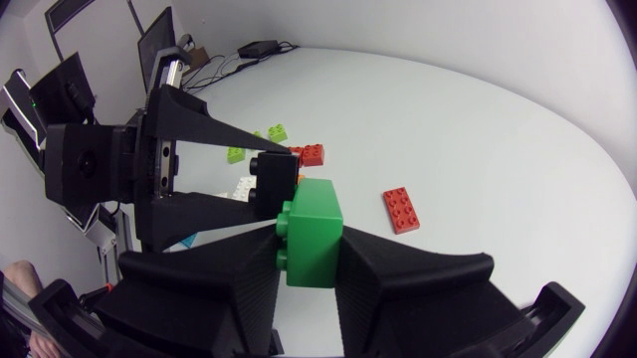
[request] So how far away from us is the green brick seen at (311, 234) in this picture? No need to be exact.
[reply] Roughly 8 centimeters.
[request] Say the depth of the black brick seen at (274, 184). No need to be exact.
[reply] Roughly 11 centimeters.
[request] Do you know how wide the black brick seen at (274, 184) is? No need to be exact.
[reply] Roughly 2 centimeters.
[request] So how far is the green brick seen at (311, 234) from the black brick seen at (274, 184)? No need to be exact.
[reply] Roughly 4 centimeters.
